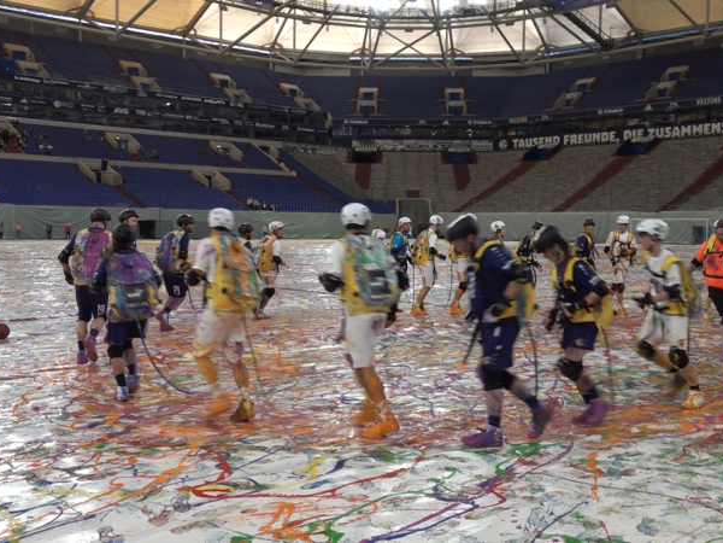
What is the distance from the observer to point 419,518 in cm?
462

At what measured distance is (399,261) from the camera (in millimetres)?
16458

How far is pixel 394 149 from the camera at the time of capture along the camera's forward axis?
7346cm

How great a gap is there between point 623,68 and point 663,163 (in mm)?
14655

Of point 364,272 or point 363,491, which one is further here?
point 364,272

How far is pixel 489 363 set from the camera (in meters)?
6.04

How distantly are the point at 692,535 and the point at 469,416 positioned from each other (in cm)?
298

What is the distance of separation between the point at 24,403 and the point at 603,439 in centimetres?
589

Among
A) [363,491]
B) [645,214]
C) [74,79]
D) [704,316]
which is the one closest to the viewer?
[363,491]

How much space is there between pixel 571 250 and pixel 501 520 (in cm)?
321

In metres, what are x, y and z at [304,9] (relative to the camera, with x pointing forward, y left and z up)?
(62.42, 5.05, 23.19)

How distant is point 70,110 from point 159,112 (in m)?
7.60

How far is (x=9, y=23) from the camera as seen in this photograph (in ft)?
209

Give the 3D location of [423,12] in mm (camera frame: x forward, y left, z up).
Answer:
(65051, -5751, 23893)

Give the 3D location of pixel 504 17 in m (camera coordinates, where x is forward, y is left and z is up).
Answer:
(63.95, -13.01, 23.09)

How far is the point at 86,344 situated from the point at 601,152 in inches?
2421

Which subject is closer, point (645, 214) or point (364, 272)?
point (364, 272)

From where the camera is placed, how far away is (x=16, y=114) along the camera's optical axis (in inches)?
2317

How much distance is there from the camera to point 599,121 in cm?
6557

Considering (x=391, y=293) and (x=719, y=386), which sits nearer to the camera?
(x=391, y=293)

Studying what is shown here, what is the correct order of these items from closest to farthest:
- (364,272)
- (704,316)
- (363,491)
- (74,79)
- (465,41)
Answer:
1. (363,491)
2. (364,272)
3. (704,316)
4. (74,79)
5. (465,41)

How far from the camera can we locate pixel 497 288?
19.8 ft

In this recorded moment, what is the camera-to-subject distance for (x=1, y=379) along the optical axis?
8695 millimetres
